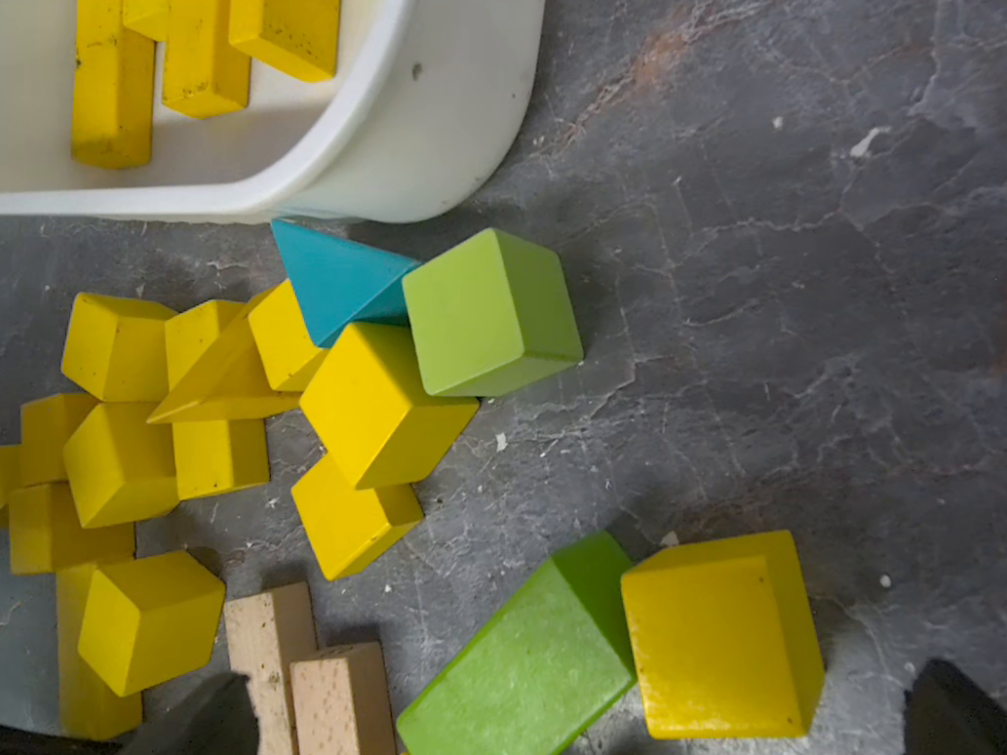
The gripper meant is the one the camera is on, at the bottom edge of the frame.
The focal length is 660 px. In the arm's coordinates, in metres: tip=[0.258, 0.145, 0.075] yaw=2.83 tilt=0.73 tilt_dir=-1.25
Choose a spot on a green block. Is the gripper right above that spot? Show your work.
Green block: pixel (543, 668)
Spot straight below the gripper: (662, 651)
Offset right in the picture ≈ -0.027 m
Offset up in the picture ≈ -0.008 m
Picture right, in the arm's axes = (cos(yaw), sin(yaw)) = (cos(2.83), sin(2.83)) = (-0.952, 0.307)
Picture up, in the arm's axes = (-sin(yaw), cos(yaw)) = (-0.307, -0.952)
Move = offset right × picture right + offset up × picture up = -0.027 × (-0.952, 0.307) + (-0.008) × (-0.307, -0.952) = (0.028, -0.001) m
Target = tip + move = (0.258, 0.145) + (0.028, -0.001) = (0.286, 0.144) m
Length of the move = √(0.028² + (-0.001)²) = 0.028 m
Lined up (within 0.02 m)? 0.028 ≥ 0.02, so no
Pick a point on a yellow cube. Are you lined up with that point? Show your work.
Yellow cube: pixel (387, 428)
Spot straight below the gripper: (662, 651)
Offset right in the picture ≈ -0.070 m
Offset up in the picture ≈ 0.039 m
Picture right, in the arm's axes = (cos(yaw), sin(yaw)) = (cos(2.83), sin(2.83)) = (-0.952, 0.307)
Picture up, in the arm's axes = (-sin(yaw), cos(yaw)) = (-0.307, -0.952)
Move = offset right × picture right + offset up × picture up = -0.070 × (-0.952, 0.307) + 0.039 × (-0.307, -0.952) = (0.055, -0.059) m
Target = tip + move = (0.258, 0.145) + (0.055, -0.059) = (0.313, 0.086) m
Length of the move = √(0.055² + (-0.059)²) = 0.081 m
Lined up (within 0.02 m)? 0.081 ≥ 0.02, so no
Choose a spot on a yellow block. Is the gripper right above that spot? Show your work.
Yellow block: pixel (153, 603)
Spot straight below the gripper: (662, 651)
Offset right in the picture ≈ -0.178 m
Offset up in the picture ≈ -0.014 m (measured in the arm's xy plane; from this camera angle, the point appears above the landing spot)
Picture right, in the arm's axes = (cos(yaw), sin(yaw)) = (cos(2.83), sin(2.83)) = (-0.952, 0.307)
Picture up, in the arm's axes = (-sin(yaw), cos(yaw)) = (-0.307, -0.952)
Move = offset right × picture right + offset up × picture up = -0.178 × (-0.952, 0.307) + (-0.014) × (-0.307, -0.952) = (0.174, -0.041) m
Target = tip + move = (0.258, 0.145) + (0.174, -0.041) = (0.432, 0.104) m
Length of the move = √(0.174² + (-0.041)²) = 0.179 m
Lined up (within 0.02 m)? 0.179 ≥ 0.02, so no
